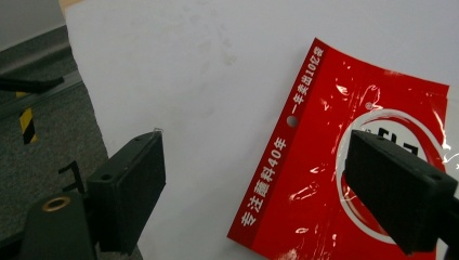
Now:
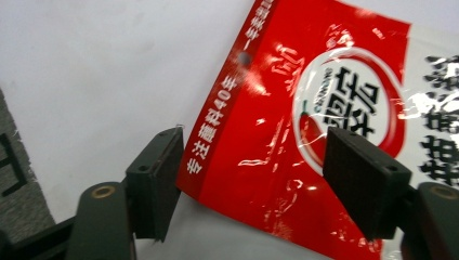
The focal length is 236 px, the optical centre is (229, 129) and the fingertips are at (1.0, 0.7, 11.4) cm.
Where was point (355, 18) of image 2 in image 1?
[391, 82]
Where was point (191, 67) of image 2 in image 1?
[246, 130]
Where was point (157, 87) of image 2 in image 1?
[218, 147]
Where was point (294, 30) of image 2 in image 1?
[335, 95]
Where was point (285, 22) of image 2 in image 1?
[326, 87]
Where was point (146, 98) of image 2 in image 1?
[209, 156]
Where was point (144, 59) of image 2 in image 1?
[207, 122]
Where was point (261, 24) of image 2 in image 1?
[305, 90]
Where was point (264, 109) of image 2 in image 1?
[310, 167]
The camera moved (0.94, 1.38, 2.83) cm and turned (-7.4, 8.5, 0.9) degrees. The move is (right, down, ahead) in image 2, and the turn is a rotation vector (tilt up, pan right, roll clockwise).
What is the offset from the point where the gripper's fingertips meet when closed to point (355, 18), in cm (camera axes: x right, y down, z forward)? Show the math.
Same point in image 1: (391, 82)
Lens distortion: small
Without the rotation = (391, 82) rotated by (7.4, -8.5, -0.9) degrees = (347, 53)
Shift in y = 53 - 18 = 35 px
Pixels from centre = 53 - 129 = -76 px
Depth = (focal length * move down - pixels from centre * move ahead) / shift = (236 * 1.38 - (-76) * 2.83) / 35 = (325.68 - (-215.08)) / 35 = 540.76 / 35 = 15.5 cm
Right of the camera ≈ 8.4 cm
Down from the camera ≈ -7.4 cm
From the fingertips = (right, down, depth) - fingertips = (8.4, -7.4, 15.5) - (1.0, 0.7, 11.4) = (7.4, -8.1, 4.1) cm
Would the fingertips close on that exact spot? no
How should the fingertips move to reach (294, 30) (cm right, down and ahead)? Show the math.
Same point in image 1: (335, 95)
Lens distortion: small
Without the rotation = (335, 95) rotated by (7.4, -8.5, -0.9) degrees = (297, 64)
Shift in y = 64 - 30 = 34 px
Pixels from centre = 64 - 129 = -65 px
Depth = (focal length * move down - pixels from centre * move ahead) / shift = (236 * 1.38 - (-65) * 2.83) / 34 = (325.68 - (-183.95)) / 34 = 509.63 / 34 = 15.0 cm
Right of the camera = (x - centre x) * depth / focal length = (294 - 229) * 15.0 / 236 = 4.1 cm
Down from the camera = (y - centre y) * depth / focal length = (30 - 129) * 15.0 / 236 = -6.3 cm
From the fingertips = (right, down, depth) - fingertips = (4.1, -6.3, 15.0) - (1.0, 0.7, 11.4) = (3.1, -7.0, 3.6) cm
Would the fingertips close on that exact spot? no
